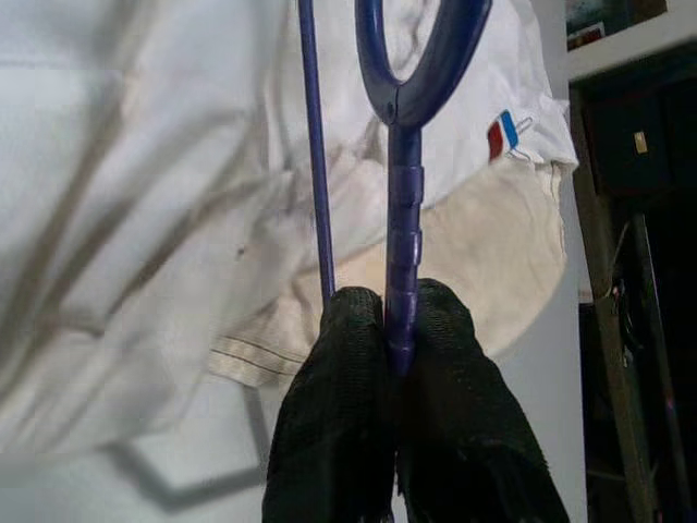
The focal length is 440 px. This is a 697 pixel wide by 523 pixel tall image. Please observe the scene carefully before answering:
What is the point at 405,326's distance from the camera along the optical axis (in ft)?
0.25

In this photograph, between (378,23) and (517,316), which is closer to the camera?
(378,23)

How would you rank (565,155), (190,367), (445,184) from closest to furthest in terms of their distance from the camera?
(190,367)
(445,184)
(565,155)

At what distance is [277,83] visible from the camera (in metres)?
0.15

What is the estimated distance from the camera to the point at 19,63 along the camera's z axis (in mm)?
92

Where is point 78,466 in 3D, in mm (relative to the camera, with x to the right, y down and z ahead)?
(-72, 56, 117)

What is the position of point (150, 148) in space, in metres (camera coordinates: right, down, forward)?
(-0.052, -0.028, 0.115)

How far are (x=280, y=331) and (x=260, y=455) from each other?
0.05 m

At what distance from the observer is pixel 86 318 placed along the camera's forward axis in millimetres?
115

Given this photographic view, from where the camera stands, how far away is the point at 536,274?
13.44 inches

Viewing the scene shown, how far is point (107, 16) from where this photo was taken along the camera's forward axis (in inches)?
4.15

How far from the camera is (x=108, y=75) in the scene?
0.347ft

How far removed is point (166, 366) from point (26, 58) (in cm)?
8.7

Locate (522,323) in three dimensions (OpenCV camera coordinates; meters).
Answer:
(0.121, 0.047, 0.306)

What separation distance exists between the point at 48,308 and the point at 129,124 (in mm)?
50

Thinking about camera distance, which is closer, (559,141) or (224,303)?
(224,303)

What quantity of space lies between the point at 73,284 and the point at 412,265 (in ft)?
0.29

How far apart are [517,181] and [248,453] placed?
11.24 inches

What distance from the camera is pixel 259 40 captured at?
0.15 meters

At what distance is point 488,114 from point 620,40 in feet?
3.20

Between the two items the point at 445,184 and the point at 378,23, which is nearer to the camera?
the point at 378,23

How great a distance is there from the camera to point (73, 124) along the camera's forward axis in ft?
0.33

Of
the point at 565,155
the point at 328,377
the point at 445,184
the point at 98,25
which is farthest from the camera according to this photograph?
the point at 565,155
